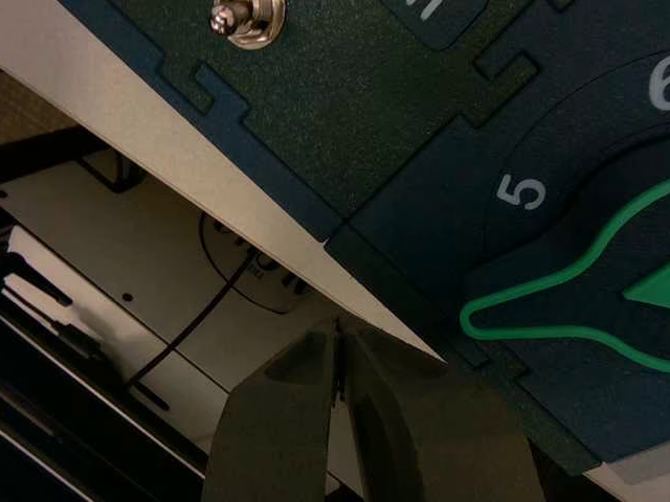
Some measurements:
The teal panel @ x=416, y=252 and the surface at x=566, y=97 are 4.8 cm apart.
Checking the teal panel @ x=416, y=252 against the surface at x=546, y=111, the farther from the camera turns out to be the teal panel @ x=416, y=252.
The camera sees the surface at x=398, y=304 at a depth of 12.4 cm.
